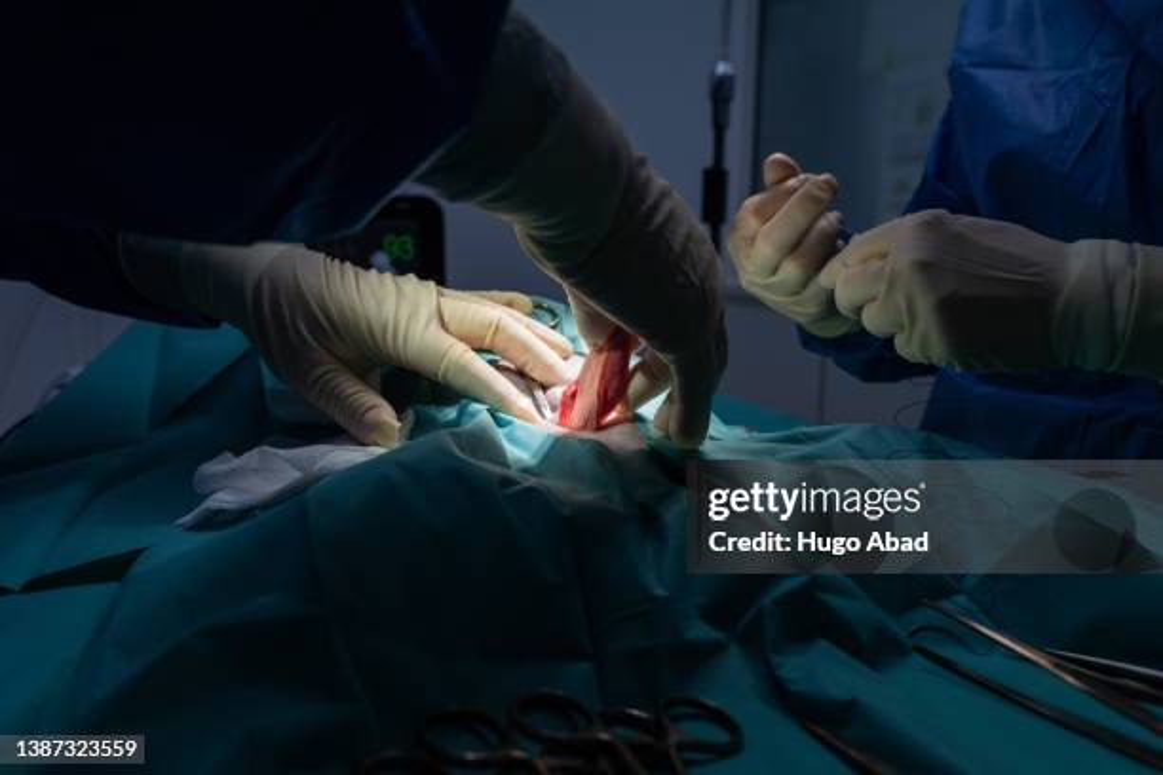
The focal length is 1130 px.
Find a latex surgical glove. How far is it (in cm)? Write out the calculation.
Pixel: (348, 325)
Edge pixels: (124, 264), (561, 382)
Size in pixels = √((561 − 124)² + (382 − 264)²) = 453 px
True size ≈ 25.0 cm
Depth = focal length × true size / size in pixels = 1130 × 25.0 / 453 = 62.4 cm
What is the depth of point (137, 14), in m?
0.31
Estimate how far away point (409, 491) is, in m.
0.41
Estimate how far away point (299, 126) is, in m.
0.33
